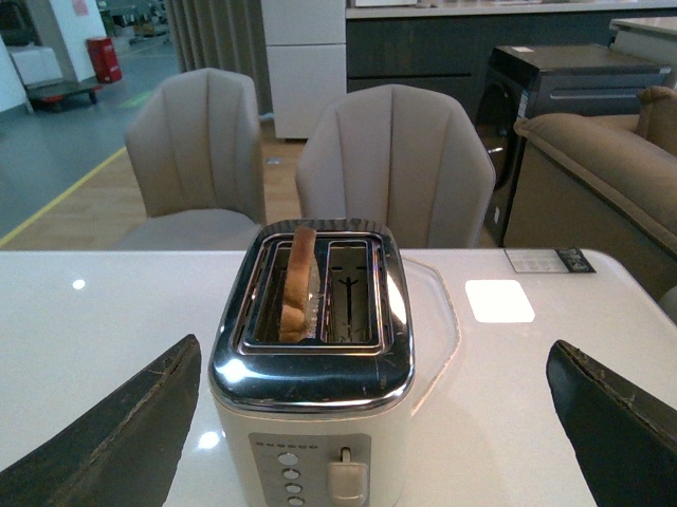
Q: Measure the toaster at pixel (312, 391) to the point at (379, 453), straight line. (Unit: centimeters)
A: 7.5
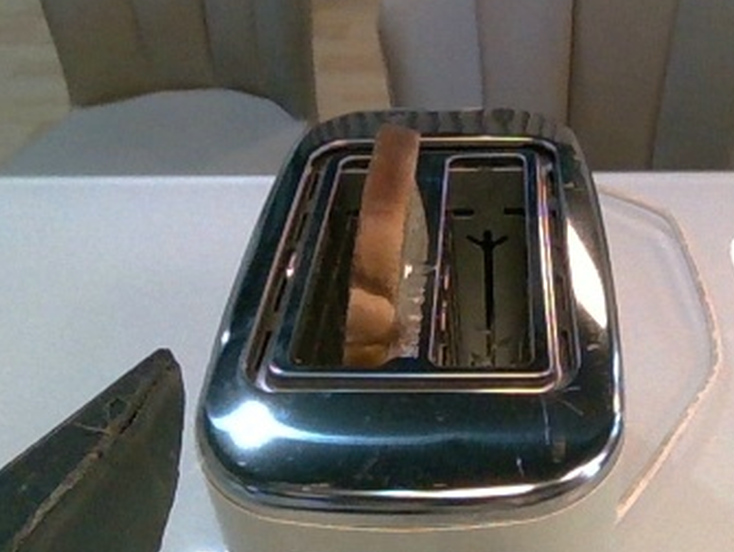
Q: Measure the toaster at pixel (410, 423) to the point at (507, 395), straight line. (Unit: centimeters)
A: 3.4
